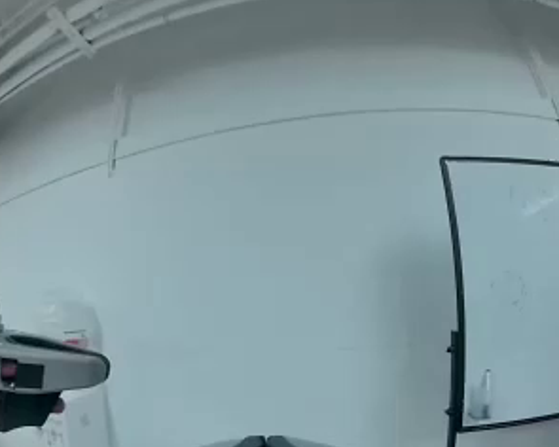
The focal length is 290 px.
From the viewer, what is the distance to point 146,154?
4.374ft

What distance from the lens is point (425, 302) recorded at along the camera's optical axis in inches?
38.28

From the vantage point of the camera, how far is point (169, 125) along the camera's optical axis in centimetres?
134.8

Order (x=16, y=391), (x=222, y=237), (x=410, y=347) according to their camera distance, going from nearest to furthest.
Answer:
1. (x=16, y=391)
2. (x=410, y=347)
3. (x=222, y=237)

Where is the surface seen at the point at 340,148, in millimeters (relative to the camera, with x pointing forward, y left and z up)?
(1180, -243, 309)

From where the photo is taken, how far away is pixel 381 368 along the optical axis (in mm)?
940

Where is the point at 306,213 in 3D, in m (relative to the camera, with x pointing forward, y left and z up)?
(1.135, -0.103, 0.042)

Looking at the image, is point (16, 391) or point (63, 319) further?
point (63, 319)

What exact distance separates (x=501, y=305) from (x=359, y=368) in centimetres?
54.4

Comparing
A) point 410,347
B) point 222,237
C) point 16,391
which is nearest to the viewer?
point 16,391

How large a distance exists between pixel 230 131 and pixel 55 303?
1175 mm

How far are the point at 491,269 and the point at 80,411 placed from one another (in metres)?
1.651

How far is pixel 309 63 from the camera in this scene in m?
1.315

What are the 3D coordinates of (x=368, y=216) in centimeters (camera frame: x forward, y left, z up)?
(109.1, -34.0, 3.3)

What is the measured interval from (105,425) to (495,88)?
2.376 metres

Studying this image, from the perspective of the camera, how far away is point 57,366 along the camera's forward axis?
166mm

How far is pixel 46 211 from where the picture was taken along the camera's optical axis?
55.54 inches

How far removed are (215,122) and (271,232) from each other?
585 mm

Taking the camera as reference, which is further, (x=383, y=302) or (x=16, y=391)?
(x=383, y=302)

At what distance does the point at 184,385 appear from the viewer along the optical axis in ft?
3.371

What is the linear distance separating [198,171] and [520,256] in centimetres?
123.9

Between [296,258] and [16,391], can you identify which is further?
[296,258]

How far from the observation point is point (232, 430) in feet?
3.095
